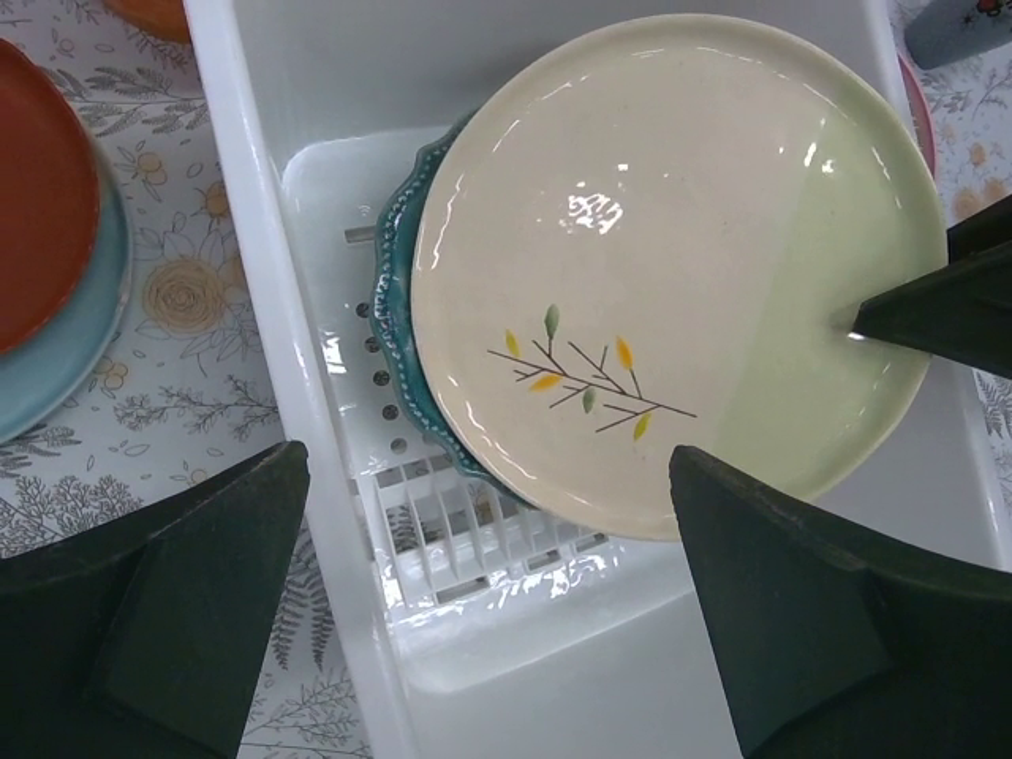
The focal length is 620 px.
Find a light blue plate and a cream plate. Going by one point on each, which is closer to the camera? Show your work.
Light blue plate: pixel (43, 370), depth ≈ 28.8 cm
Cream plate: pixel (661, 222), depth ≈ 25.1 cm
Comparison: 25.1 < 28.8
Answer: cream plate
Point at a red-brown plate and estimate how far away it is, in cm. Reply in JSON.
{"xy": [48, 162], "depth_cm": 28.9}
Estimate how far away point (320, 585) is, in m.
0.332
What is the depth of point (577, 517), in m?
0.244
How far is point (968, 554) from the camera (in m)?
0.275
